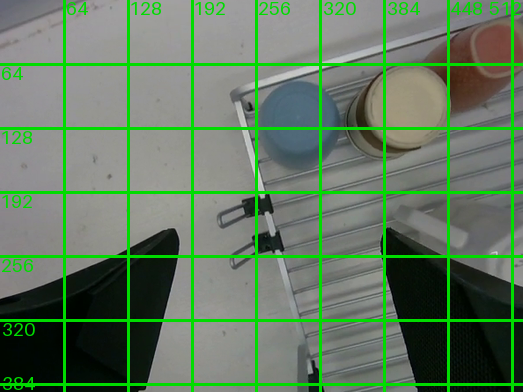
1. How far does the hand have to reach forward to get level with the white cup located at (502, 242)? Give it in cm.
4.2 cm from the fingertips.
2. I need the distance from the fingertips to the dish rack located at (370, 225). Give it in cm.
Around 27.4 cm, I'd say.
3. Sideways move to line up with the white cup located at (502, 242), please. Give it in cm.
Roughly 15.7 cm to the right for the white cup located at (502, 242).
